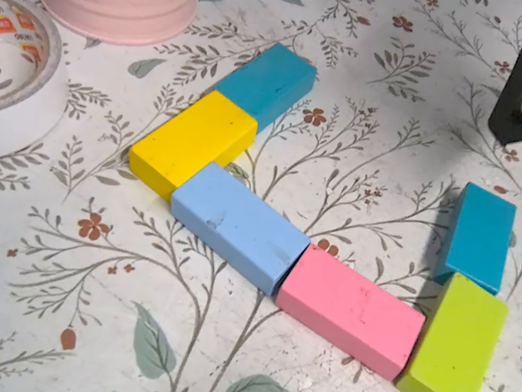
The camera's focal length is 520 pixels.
The span of the teal block at column 271, row 82 from edge to edge is 33 millimetres.
